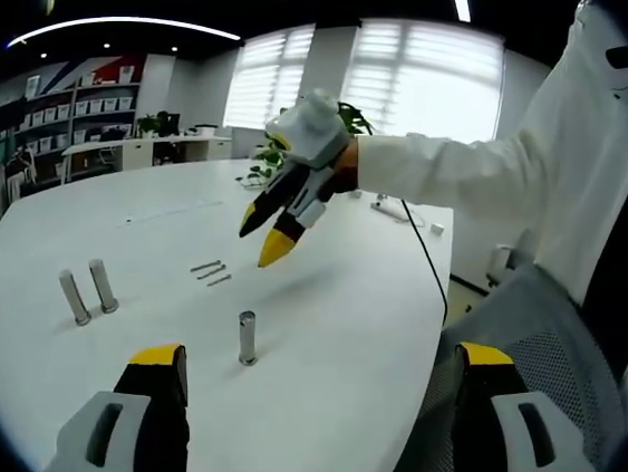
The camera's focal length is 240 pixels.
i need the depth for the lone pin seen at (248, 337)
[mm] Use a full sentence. As far as I can tell, the lone pin seen at (248, 337) is 186 mm from the camera.
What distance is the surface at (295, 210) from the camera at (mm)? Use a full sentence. From the lens, the surface at (295, 210) is about 264 mm away.
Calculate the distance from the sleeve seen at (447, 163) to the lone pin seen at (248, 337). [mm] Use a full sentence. The segment joining the sleeve seen at (447, 163) and the lone pin seen at (248, 337) has a length of 284 mm.
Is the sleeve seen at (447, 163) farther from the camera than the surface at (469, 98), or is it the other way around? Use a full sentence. Checking the sleeve seen at (447, 163) against the surface at (469, 98), the farther from the camera turns out to be the surface at (469, 98).
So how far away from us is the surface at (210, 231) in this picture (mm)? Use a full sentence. The surface at (210, 231) sits 432 mm from the camera.
